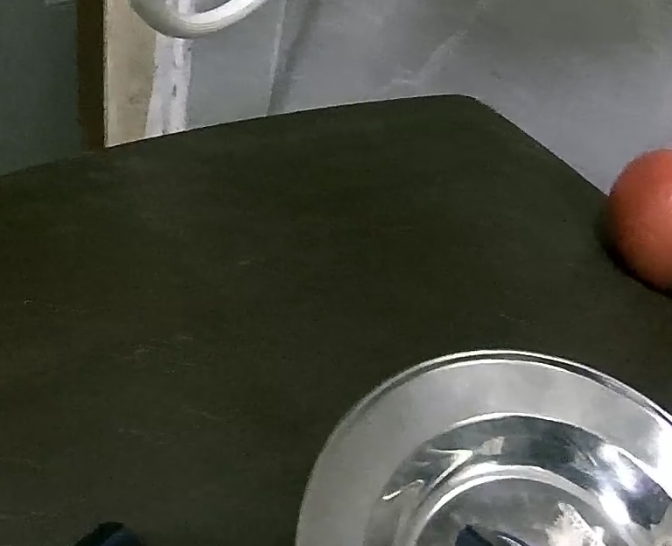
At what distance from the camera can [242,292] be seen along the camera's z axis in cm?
24.3

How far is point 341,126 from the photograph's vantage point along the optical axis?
35.8 cm

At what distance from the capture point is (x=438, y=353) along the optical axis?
0.789ft

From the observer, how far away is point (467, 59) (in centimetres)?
43.5

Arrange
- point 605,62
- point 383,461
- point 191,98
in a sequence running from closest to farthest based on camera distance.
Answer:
point 383,461, point 605,62, point 191,98

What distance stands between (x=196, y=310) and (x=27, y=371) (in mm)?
64

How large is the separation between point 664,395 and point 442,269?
11.1cm

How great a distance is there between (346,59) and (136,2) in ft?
0.67

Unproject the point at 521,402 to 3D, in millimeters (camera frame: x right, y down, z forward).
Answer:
(58, 39, 196)

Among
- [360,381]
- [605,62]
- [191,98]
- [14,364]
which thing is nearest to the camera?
[14,364]

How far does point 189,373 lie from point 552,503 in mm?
125

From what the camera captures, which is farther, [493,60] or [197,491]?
[493,60]

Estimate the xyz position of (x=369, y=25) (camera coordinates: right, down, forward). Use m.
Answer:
(0.029, -0.200, 0.503)

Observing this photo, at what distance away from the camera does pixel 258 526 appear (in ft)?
0.57

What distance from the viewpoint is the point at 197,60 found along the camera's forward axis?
0.57 metres

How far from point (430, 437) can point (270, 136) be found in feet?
0.66

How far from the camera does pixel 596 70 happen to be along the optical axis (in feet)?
1.18

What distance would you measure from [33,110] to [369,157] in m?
0.72

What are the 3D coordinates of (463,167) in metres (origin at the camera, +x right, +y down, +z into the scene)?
(0.070, -0.059, 0.353)

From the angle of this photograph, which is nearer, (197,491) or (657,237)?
(197,491)

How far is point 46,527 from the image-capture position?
0.517ft

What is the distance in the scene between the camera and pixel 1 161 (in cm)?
86.9

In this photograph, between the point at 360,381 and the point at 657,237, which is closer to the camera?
the point at 360,381
